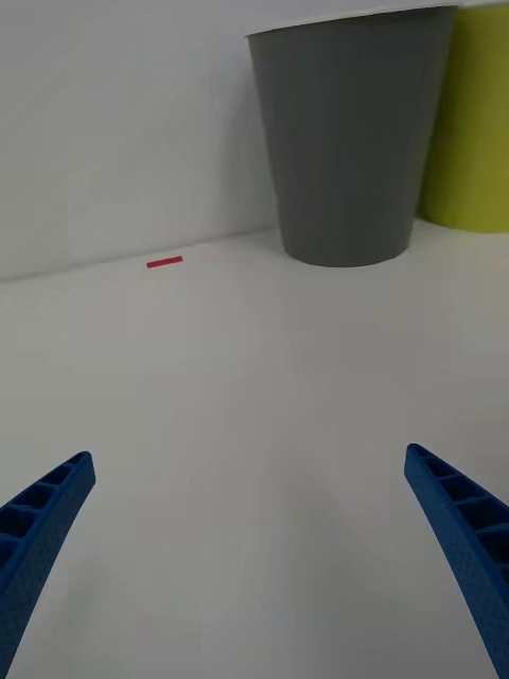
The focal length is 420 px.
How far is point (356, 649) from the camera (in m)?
0.165
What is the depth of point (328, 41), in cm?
33.7
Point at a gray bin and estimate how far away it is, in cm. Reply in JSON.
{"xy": [349, 134], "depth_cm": 38.4}
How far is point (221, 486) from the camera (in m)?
0.238
